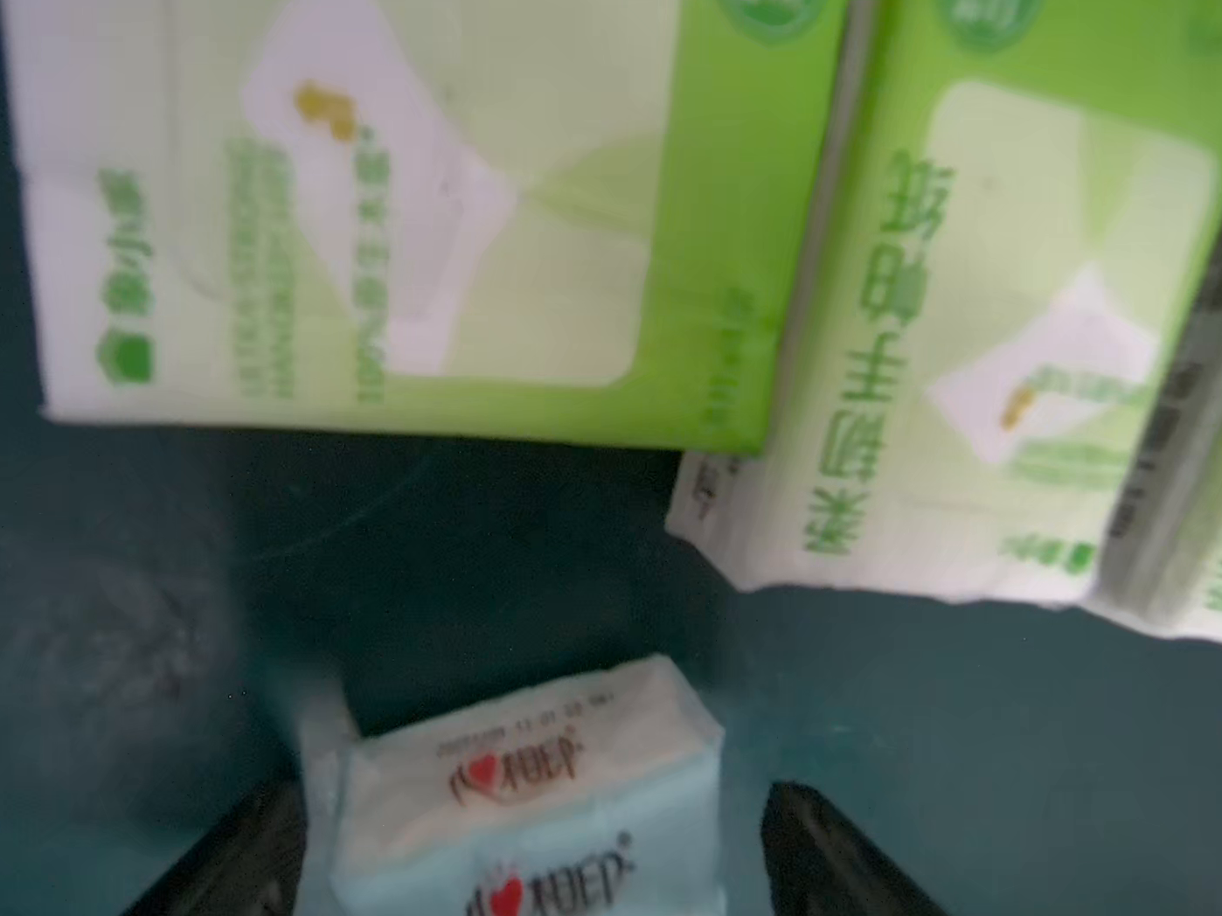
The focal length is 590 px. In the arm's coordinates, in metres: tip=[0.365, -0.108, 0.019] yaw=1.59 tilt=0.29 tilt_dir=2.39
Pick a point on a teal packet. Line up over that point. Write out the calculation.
Teal packet: pixel (524, 889)
Going straight down, the gripper lands at: (537, 822)
Error right in the image ~ -0.006 m
Error up in the image ~ 0.010 m, after correcting for the viewing angle (in raw pixels, the point is below the landing spot)
Image right, in the arm's axes = (cos(yaw), sin(yaw)) = (cos(1.59), sin(1.59)) = (-0.019, 1.000)
Image up, in the arm's axes = (-sin(yaw), cos(yaw)) = (-1.000, -0.019)
Move = error right * image right + error up * image up = -0.006 * (-0.019, 1.000) + 0.010 * (-1.000, -0.019) = (-0.010, -0.006) m
Goal = tip + move = (0.365, -0.108) + (-0.010, -0.006) = (0.355, -0.114) m
Length of the move = sqrt((-0.010)**2 + (-0.006)**2) = 0.012 m
Lined up to begin with (within 0.02 m)? 0.012 < 0.02, so yes
